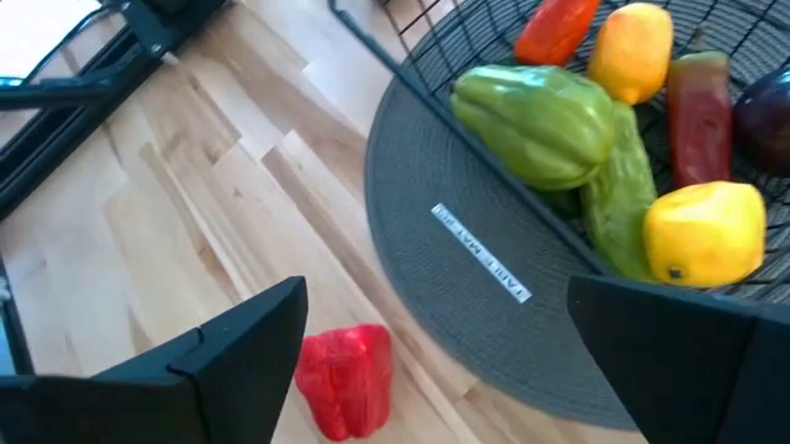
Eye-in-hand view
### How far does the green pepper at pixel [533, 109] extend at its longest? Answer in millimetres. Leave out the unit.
91

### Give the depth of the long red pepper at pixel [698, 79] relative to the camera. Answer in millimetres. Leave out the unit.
247

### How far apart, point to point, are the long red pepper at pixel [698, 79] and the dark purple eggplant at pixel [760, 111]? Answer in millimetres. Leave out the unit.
40

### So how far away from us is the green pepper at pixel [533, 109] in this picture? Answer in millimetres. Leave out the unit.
220

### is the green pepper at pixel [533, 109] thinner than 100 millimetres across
yes

